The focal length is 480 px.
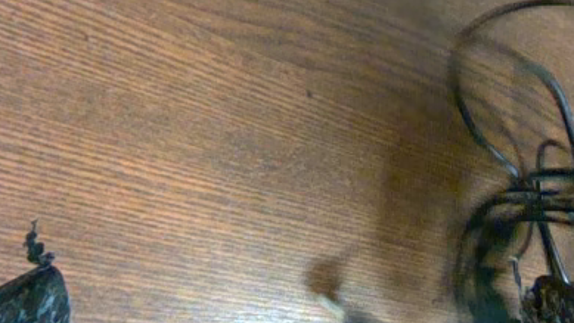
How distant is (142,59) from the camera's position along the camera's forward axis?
0.172 m

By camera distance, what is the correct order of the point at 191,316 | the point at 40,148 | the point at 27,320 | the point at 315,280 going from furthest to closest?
the point at 315,280, the point at 191,316, the point at 40,148, the point at 27,320

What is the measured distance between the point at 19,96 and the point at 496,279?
240 mm

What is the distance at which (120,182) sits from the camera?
0.565ft

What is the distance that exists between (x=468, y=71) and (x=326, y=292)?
0.132m

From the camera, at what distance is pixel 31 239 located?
162mm

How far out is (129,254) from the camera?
175mm

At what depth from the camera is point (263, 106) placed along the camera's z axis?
194 millimetres

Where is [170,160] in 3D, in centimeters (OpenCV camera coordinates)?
(-4.3, -0.1, 17.9)

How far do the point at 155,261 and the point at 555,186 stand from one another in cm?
22.9

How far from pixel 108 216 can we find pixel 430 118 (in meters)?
0.151

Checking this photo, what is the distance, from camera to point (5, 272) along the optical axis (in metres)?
0.159

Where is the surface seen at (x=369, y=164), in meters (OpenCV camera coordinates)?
(0.038, 0.001, 0.218)

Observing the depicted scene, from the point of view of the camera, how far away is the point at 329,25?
20.5 centimetres

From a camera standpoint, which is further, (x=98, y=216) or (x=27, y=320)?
(x=98, y=216)

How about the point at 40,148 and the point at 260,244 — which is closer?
the point at 40,148

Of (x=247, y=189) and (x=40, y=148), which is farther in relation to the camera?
(x=247, y=189)

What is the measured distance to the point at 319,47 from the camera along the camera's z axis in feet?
0.667

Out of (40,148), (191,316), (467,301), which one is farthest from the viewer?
(467,301)

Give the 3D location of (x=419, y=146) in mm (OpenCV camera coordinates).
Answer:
(65, -7, 231)

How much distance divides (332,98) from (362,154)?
0.096 feet

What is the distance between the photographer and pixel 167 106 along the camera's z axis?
0.178 meters

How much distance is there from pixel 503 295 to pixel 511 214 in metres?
0.044
